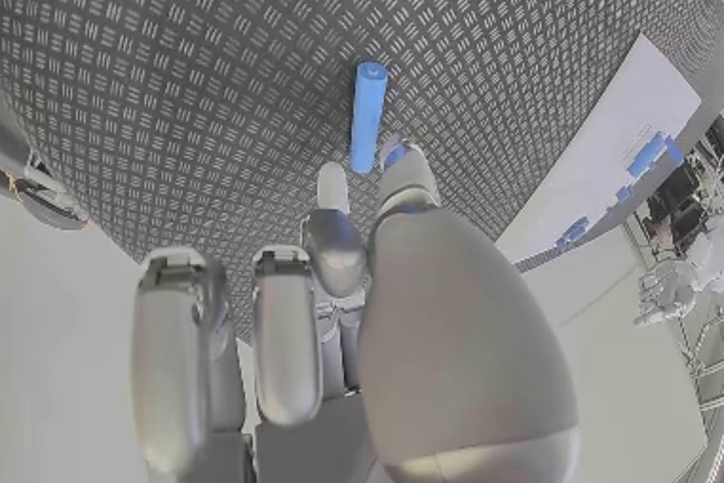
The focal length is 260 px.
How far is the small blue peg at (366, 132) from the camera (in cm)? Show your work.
Actual span ≈ 5.2 cm
Endpoints: (362, 174), (373, 62)
Apparent span = sqrt((373 - 362)^2 + (174 - 62)^2) = 113 px
Depth = focal length * actual span / apparent span = 260 * 5.2 / 113 = 12.0 cm
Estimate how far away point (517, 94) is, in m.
0.15
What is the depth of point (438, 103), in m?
0.14
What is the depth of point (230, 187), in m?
0.13
